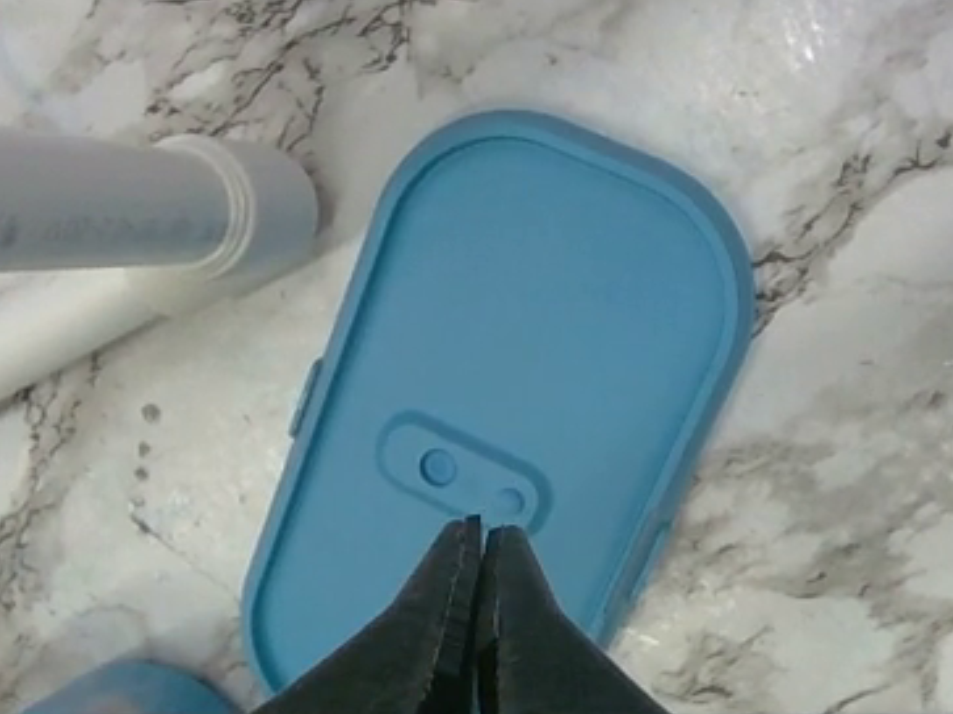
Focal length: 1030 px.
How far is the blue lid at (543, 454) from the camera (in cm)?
27.3
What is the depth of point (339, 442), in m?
0.28
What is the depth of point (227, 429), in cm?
29.8
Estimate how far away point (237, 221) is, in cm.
23.1
